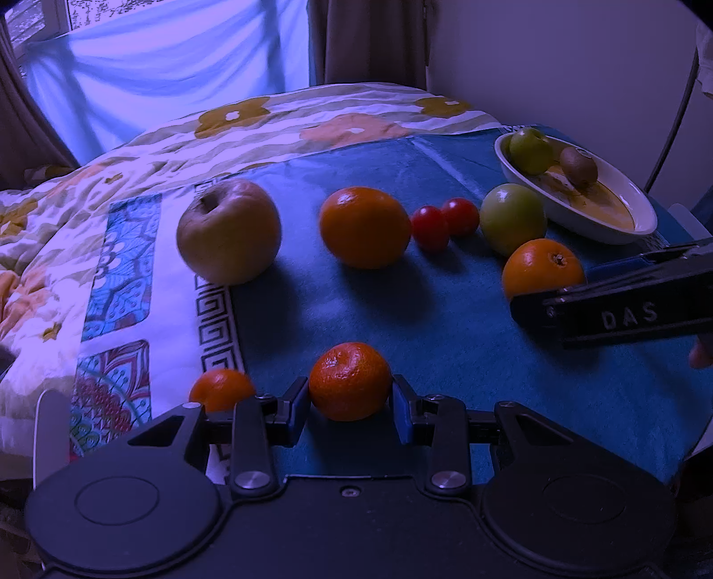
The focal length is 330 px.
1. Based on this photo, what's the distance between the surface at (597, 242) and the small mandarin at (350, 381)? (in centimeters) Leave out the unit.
27.8
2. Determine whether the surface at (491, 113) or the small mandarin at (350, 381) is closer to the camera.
small mandarin at (350, 381)
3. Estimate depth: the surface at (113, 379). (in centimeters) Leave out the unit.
17.6
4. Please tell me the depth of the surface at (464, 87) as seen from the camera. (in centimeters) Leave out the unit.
111.7
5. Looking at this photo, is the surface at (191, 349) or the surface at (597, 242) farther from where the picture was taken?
surface at (597, 242)
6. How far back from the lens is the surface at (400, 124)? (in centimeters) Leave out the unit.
86.2
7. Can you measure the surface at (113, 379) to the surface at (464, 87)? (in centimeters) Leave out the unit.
150.0
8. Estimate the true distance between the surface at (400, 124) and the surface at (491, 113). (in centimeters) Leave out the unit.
51.4
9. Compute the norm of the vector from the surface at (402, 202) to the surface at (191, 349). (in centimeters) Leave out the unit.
21.1
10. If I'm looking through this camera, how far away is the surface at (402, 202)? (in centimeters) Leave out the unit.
28.5
